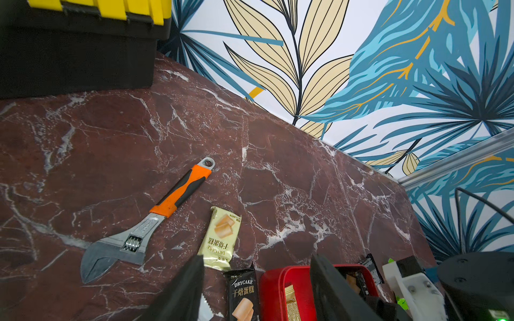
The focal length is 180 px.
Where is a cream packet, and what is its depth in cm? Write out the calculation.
Position in the image: (222, 239)
Opposite edges: (205, 234), (235, 243)
Apparent span = √((235 − 205)² + (243 − 234)²) = 31 px
Real span ≈ 4.5 cm
Depth = focal length × real span / apparent span = 180 × 4.5 / 31 = 26.1 cm
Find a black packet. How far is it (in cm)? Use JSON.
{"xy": [243, 291], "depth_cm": 23.4}
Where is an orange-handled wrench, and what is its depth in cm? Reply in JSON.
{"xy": [144, 225], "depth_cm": 22.6}
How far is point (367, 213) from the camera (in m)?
0.48
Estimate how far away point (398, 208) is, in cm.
57.5
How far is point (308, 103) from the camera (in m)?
0.50
